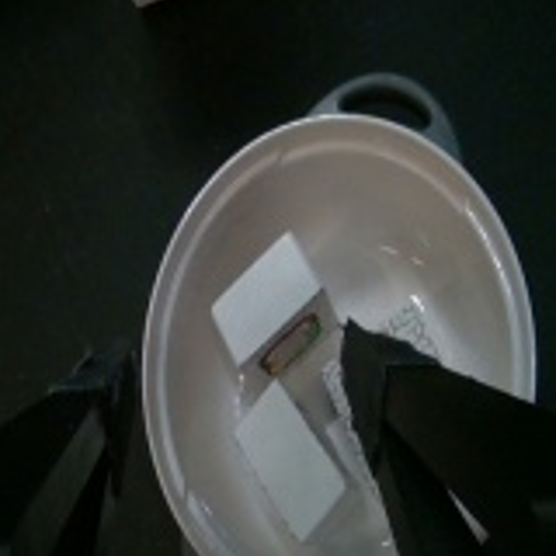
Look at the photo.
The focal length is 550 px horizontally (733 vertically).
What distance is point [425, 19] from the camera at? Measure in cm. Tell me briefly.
I'd say 25.4 cm.

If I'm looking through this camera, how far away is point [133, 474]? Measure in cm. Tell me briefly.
The depth is 23.4 cm.

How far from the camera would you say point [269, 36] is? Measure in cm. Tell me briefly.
About 27.5 cm.

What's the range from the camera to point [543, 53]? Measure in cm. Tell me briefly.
I'd estimate 23.5 cm.

